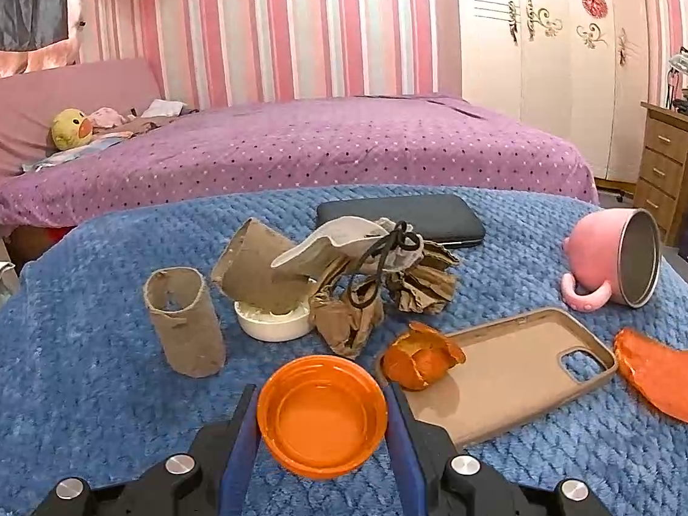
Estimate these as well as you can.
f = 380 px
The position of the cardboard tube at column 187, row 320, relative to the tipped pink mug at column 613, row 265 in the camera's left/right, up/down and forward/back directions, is 282 millimeters left, 36 millimeters down and 20 millimeters back.
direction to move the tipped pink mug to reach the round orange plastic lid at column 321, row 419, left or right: left
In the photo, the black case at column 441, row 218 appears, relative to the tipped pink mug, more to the left.
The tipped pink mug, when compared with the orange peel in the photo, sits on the right.
